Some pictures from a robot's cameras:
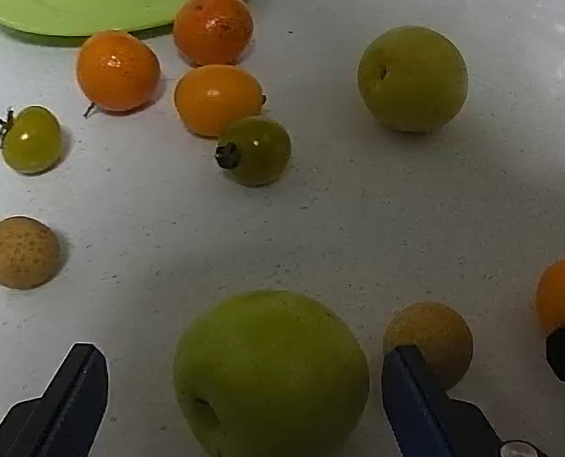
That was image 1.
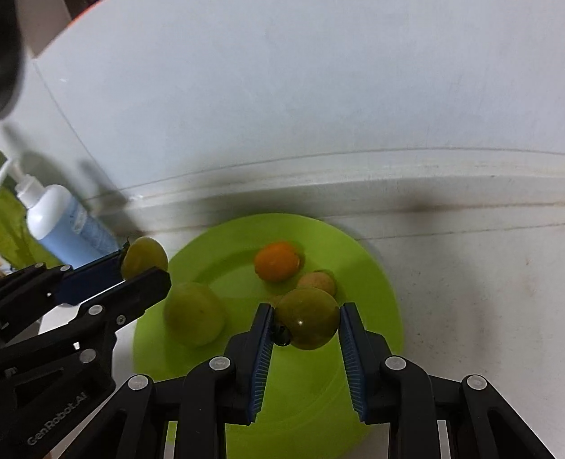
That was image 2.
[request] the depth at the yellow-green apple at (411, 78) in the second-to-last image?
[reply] ~20.6 centimeters
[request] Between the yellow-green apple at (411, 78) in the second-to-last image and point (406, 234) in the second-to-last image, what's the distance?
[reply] ~6.6 centimeters
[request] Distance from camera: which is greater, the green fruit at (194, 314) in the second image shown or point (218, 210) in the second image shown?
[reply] point (218, 210) in the second image shown
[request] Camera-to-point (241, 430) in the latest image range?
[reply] ~16.0 centimeters
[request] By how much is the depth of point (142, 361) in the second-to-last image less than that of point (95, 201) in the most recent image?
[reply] 13.8 centimeters
